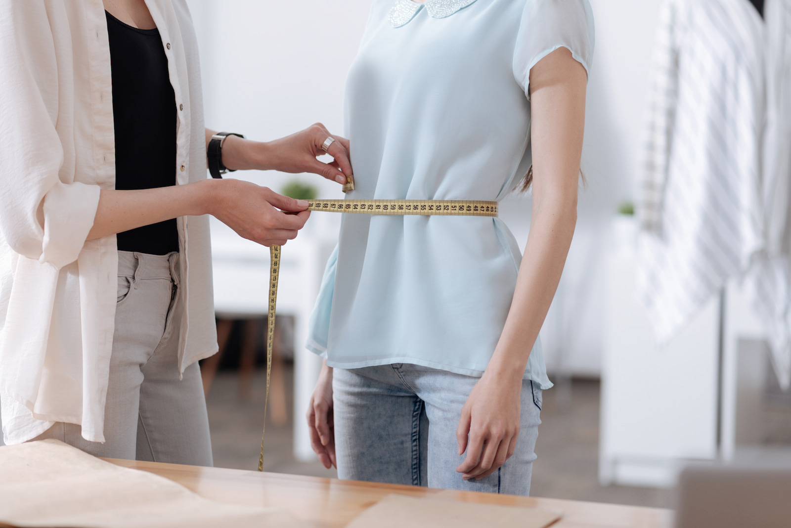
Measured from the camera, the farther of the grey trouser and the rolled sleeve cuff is the grey trouser.
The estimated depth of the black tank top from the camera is 1.47 metres.
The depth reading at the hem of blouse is 1.38 metres.
